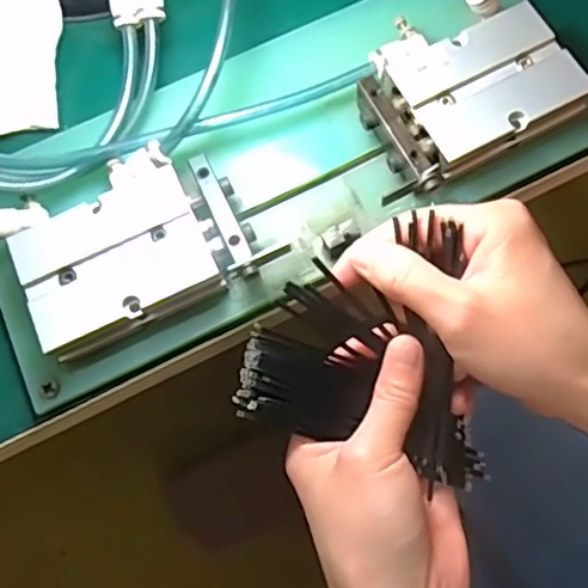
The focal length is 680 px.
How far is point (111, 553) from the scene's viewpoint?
992mm

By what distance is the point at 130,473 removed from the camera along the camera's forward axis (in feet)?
3.265

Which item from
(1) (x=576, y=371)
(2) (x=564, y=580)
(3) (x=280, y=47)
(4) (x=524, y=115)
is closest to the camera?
(1) (x=576, y=371)

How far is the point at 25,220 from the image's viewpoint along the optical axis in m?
0.292

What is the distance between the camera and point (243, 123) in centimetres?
30.9

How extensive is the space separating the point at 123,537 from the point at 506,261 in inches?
34.81

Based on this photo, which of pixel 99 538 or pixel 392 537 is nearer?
pixel 392 537

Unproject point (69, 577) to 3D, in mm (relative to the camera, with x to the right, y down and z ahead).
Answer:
(-307, 390, 984)

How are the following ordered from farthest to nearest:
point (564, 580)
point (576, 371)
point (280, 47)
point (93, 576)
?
point (93, 576) → point (564, 580) → point (280, 47) → point (576, 371)

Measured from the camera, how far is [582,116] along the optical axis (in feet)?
0.973

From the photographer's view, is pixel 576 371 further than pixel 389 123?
No

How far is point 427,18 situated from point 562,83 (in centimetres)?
7.7

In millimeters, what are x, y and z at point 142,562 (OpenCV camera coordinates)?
(-211, 376, 997)

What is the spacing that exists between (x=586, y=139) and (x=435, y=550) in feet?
0.618

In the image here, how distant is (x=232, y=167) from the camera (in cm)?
30.6

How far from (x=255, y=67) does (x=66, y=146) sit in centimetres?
9.3

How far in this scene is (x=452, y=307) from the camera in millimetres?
246

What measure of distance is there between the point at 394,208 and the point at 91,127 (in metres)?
0.141

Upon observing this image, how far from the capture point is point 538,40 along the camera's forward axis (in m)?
0.289

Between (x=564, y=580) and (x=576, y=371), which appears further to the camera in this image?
(x=564, y=580)

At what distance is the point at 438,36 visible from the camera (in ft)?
1.042

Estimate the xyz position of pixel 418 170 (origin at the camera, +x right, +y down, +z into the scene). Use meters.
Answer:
(0.052, -0.051, 0.277)
